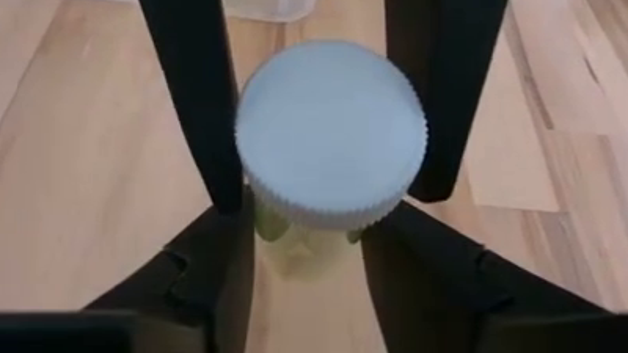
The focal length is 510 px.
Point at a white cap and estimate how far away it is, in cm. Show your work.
Pixel: (333, 132)
Opposite edges: (236, 135), (426, 135)
Span in pixels = 426 - 236 = 190 px
Actual span ≈ 2.6 cm
Depth = focal length × actual span / span in pixels = 510 × 2.6 / 190 = 7.0 cm
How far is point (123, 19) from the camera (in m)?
0.302
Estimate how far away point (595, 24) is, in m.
0.330
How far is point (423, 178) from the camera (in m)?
0.076
